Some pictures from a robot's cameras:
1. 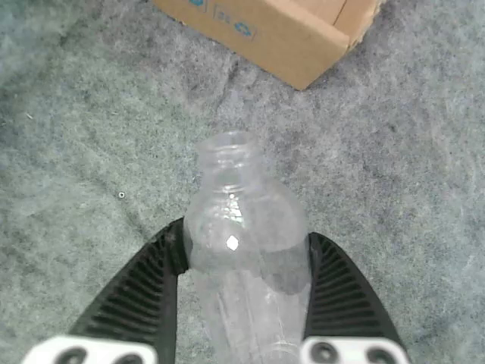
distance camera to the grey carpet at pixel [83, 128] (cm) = 16.2
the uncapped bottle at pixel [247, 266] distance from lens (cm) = 12.8
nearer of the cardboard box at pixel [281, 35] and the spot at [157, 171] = cardboard box at pixel [281, 35]
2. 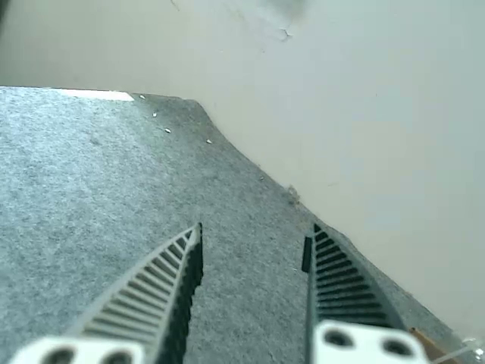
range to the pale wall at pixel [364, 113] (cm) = 45.2
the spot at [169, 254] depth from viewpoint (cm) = 11.0
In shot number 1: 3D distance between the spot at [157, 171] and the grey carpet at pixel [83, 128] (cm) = 3.9
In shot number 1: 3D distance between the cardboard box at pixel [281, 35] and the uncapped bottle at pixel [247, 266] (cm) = 9.2
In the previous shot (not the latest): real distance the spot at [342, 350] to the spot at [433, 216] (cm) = 14.4
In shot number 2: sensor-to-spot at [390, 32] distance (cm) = 42.0
